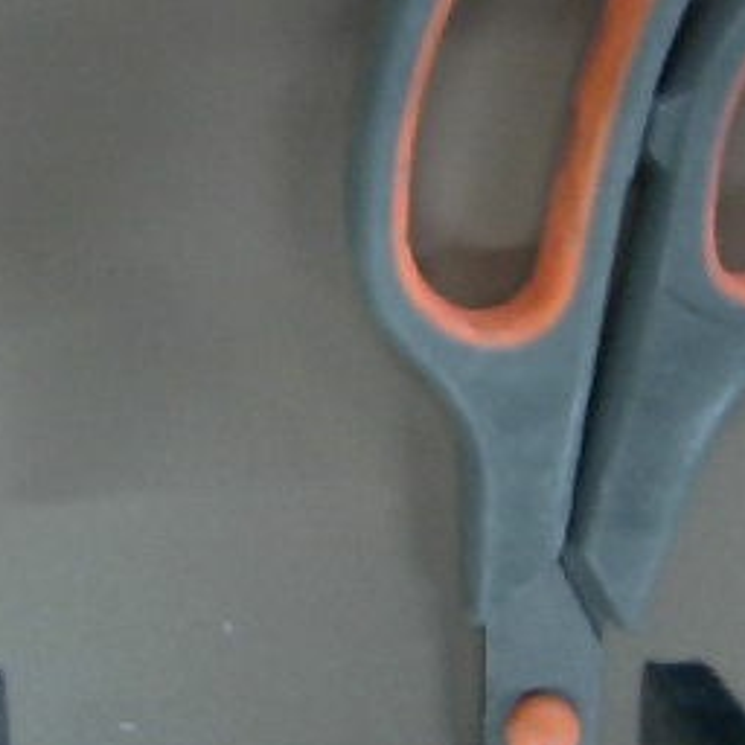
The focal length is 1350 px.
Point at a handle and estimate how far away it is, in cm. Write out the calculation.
Position in the image: (513, 362)
Edges: (360, 142), (619, 208)
Apparent span = sqrt((619 - 360)**2 + (208 - 142)**2) = 267 px
Physical span ~ 3.2 cm
Depth = focal length * physical span / apparent span = 1350 * 3.2 / 267 = 16.2 cm
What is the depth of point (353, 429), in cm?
17.7
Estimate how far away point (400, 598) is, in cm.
18.2
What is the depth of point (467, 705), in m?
0.186
